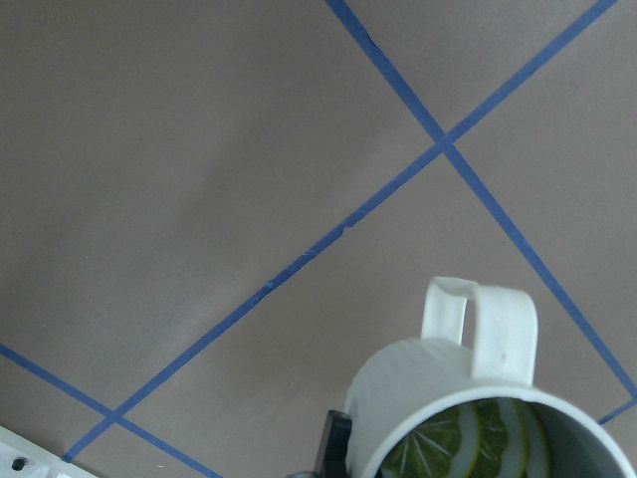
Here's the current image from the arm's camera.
1. how far away is the spot at (x=393, y=121) from the camera in this shot
349 mm
2. What's the distance to the spot at (x=480, y=24) from the camera position?
326 mm
3. At what distance from the camera does the spot at (x=276, y=62) appear?
323 mm
4. Which of the spot at (x=112, y=213) and the spot at (x=587, y=292) is the camera farther from?
the spot at (x=587, y=292)
5. Need depth of the spot at (x=435, y=66) from the camera.
335 mm
6. is the spot at (x=582, y=168) further away than 250 mm from cam
yes
